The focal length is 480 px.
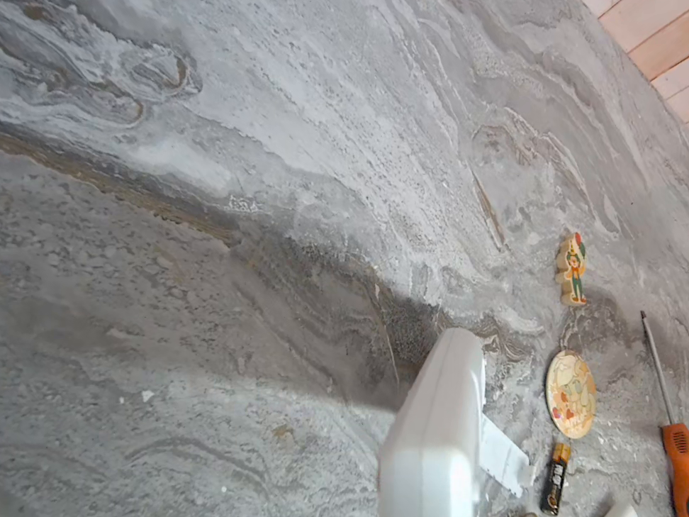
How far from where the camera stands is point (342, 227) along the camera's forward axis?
24.0 centimetres

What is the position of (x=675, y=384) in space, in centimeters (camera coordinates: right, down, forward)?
(32.6, 11.4, 41.2)

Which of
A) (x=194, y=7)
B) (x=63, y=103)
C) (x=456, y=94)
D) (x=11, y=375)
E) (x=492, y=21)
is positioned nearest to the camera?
(x=11, y=375)

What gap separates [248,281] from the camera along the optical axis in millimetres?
205

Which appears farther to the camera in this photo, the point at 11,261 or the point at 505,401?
the point at 505,401

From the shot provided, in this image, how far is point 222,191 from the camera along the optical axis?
0.695 ft

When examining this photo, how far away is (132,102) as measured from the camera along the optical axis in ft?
0.668

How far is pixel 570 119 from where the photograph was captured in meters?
0.410

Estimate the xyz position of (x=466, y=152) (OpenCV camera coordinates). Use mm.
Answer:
(81, -63, 312)

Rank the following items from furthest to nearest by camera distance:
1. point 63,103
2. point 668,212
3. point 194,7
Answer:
point 668,212 > point 194,7 > point 63,103

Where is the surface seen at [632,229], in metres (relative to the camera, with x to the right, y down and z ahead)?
(0.284, -0.027, 0.435)

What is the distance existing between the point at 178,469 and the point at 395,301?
4.77 inches

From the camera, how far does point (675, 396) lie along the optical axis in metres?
0.406

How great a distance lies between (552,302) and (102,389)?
277 mm

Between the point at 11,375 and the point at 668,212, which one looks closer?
the point at 11,375

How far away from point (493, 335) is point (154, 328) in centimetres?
18.7

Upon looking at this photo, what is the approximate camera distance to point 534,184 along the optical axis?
1.147ft

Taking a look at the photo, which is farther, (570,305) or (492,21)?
(492,21)

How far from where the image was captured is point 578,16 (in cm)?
47.2

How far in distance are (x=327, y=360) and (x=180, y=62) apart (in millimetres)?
129

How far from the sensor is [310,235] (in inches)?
8.98

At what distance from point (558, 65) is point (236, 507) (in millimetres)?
416

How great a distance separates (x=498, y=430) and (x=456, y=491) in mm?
210
